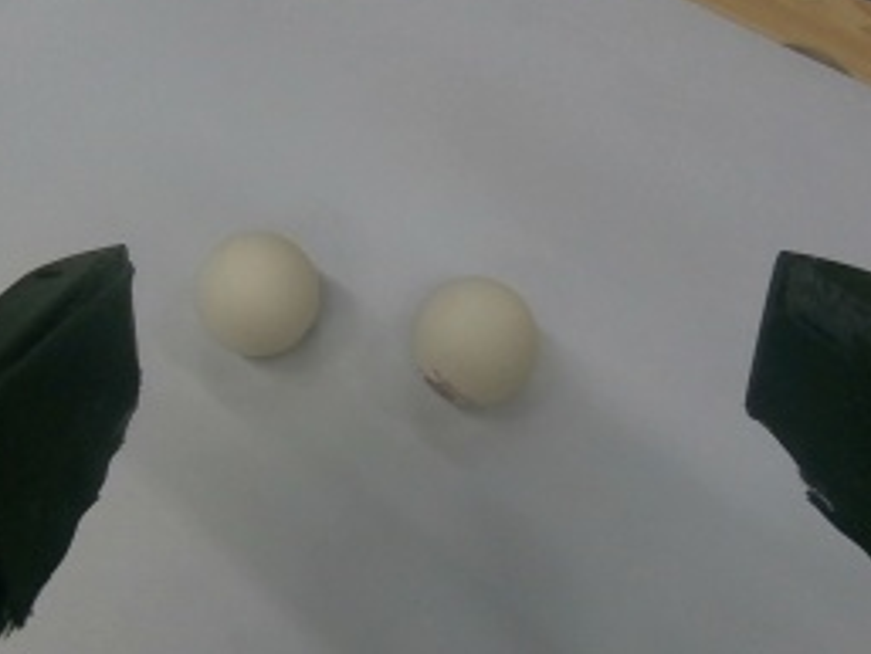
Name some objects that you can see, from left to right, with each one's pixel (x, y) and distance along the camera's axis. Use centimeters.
white ball: [259, 296], 22.1 cm
white ball: [476, 340], 21.5 cm

